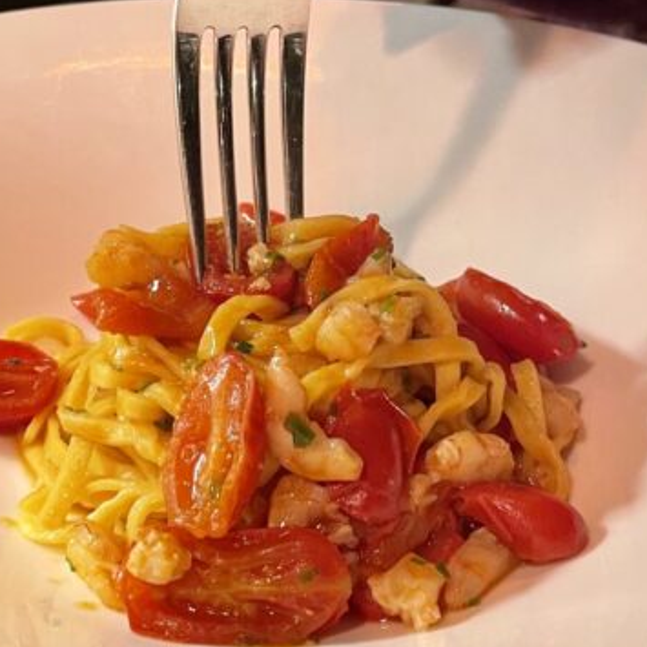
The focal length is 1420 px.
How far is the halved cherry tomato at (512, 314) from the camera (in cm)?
29.6
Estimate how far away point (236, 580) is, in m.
0.236
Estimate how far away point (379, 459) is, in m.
0.263
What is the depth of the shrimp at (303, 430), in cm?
25.9
